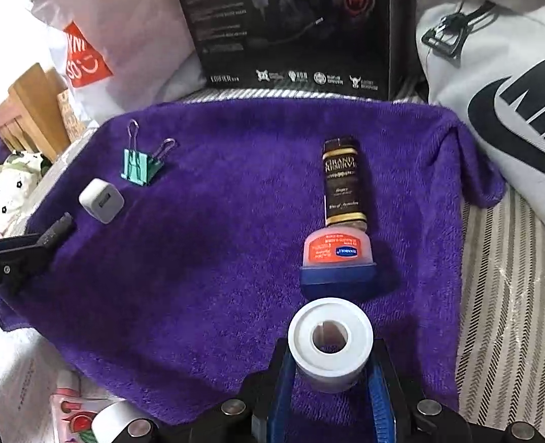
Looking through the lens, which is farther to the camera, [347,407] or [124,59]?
[124,59]

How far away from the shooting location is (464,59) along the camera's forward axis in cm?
16.2

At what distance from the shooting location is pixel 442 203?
137 mm

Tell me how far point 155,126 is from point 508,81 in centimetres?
28.5

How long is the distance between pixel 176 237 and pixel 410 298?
15.0cm

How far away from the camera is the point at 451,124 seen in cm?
15.7

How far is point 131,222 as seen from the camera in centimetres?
22.9

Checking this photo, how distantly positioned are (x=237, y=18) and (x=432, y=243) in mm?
270

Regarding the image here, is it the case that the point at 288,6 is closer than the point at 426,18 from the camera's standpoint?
No

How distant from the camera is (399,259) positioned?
0.154m

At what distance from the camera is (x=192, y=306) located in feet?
0.551

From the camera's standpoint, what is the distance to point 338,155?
0.199m

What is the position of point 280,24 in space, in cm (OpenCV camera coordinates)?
(-0.1, -18.1, 24.7)

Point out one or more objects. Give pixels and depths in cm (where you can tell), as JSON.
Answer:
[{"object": "white tape roll", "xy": [330, 347]}, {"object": "blue-capped jar", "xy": [338, 258], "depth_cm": 14.0}]

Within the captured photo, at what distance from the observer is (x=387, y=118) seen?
19.1 centimetres

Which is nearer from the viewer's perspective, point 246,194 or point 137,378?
point 137,378

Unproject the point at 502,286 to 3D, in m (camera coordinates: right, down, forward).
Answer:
(0.123, 0.032, 0.133)

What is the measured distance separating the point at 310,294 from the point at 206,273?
6.7 cm
